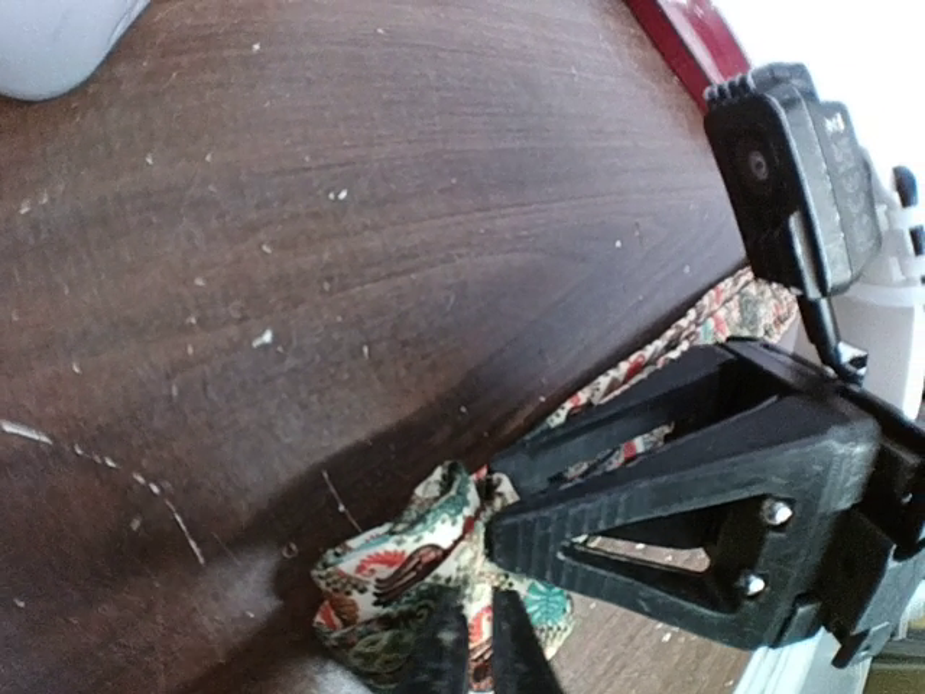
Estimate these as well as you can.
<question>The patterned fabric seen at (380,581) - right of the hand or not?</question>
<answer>No</answer>
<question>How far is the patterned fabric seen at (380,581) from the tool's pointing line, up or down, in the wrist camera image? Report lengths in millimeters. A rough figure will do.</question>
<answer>Up: 7 mm</answer>
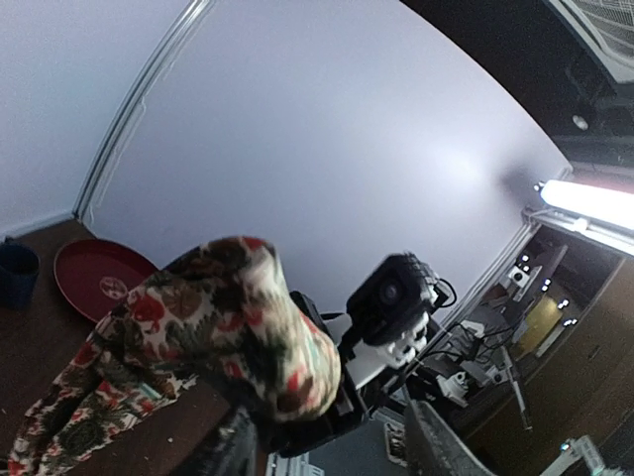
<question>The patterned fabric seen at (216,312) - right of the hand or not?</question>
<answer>No</answer>
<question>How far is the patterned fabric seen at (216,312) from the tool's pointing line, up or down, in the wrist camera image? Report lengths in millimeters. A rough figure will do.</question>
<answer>Up: 21 mm</answer>
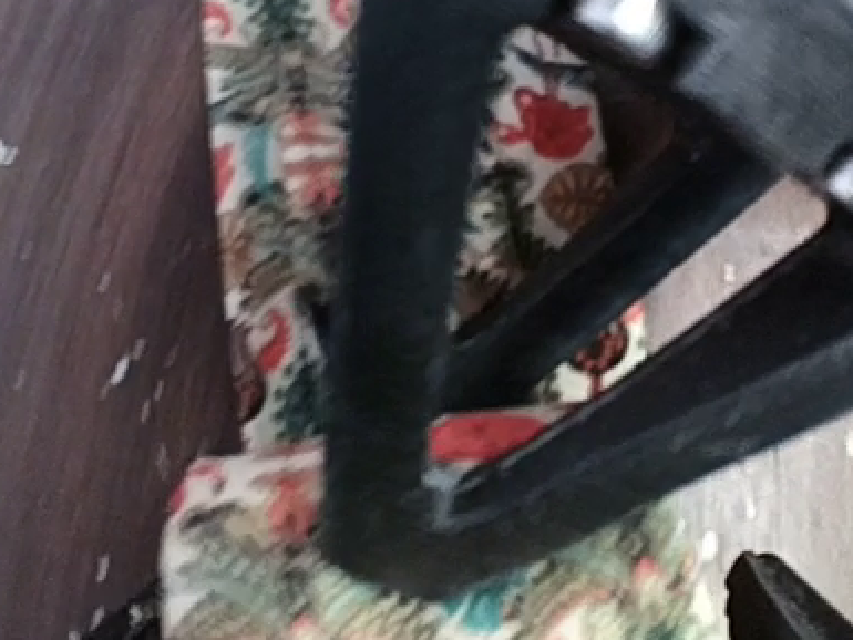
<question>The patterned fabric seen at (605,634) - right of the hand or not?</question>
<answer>Yes</answer>
